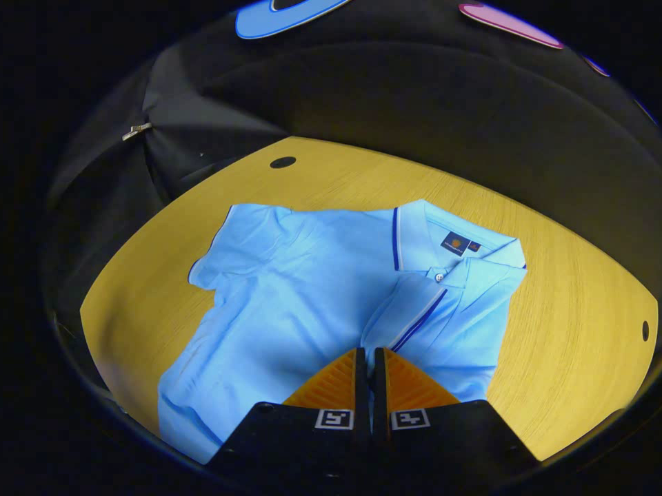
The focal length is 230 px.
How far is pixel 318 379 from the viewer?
0.315 ft

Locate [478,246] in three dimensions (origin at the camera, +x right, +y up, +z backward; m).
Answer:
(0.170, 0.003, -0.216)

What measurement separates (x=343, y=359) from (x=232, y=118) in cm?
65.0

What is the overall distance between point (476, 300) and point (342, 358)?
13.3 cm

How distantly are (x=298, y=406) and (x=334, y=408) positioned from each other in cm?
1.6

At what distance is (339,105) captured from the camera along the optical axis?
0.326 metres

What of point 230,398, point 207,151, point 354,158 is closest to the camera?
point 230,398

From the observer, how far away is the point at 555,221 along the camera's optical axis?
22.8 centimetres

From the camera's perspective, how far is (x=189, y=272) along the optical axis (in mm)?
220

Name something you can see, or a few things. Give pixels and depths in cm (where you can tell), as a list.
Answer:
- striped-cuff sleeve [408, 317]: 15.4 cm
- wooden table [567, 331]
- light blue polo shirt [284, 289]: 20.4 cm

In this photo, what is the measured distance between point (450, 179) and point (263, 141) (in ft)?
1.640

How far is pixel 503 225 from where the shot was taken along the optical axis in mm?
237

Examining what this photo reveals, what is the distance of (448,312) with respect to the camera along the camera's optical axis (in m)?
0.160

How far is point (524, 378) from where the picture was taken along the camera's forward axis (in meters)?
0.104

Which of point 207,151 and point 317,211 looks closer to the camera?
point 317,211

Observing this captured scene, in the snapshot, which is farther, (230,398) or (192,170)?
(192,170)

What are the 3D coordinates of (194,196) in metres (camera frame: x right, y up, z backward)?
(-0.275, 0.114, -0.367)

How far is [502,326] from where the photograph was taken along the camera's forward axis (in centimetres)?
14.2
